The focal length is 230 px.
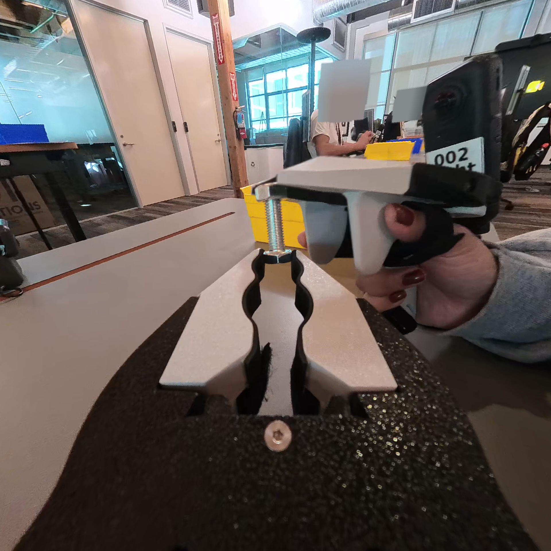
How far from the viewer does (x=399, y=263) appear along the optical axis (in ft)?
0.467

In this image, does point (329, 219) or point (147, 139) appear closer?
point (329, 219)

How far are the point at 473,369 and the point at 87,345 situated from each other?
1.189 ft

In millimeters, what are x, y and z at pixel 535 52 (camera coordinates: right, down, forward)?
(3832, -3294, 3412)

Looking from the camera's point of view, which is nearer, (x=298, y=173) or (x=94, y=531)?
(x=94, y=531)

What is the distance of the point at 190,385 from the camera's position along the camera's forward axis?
6.3 centimetres

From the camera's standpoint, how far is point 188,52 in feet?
12.568

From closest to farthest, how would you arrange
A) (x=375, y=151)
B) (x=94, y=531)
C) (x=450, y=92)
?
1. (x=94, y=531)
2. (x=450, y=92)
3. (x=375, y=151)

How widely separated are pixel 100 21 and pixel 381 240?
15.591ft

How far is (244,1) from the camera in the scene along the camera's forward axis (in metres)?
3.736

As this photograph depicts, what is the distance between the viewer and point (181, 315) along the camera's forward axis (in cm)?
8.6

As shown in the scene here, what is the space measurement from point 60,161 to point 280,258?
1.845 m

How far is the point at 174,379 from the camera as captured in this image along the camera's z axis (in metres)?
0.064

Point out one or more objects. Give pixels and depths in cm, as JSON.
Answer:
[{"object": "silver bolt", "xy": [275, 223], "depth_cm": 12.9}, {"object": "silver hex nut", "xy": [277, 256], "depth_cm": 12.8}, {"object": "grey table", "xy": [119, 298], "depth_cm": 31.3}]

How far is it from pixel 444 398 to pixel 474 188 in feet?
0.369

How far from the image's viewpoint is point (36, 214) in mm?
2896

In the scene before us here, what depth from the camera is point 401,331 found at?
18.1 cm

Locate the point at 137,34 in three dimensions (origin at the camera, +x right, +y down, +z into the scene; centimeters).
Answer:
(-193.1, -336.4, 322.4)
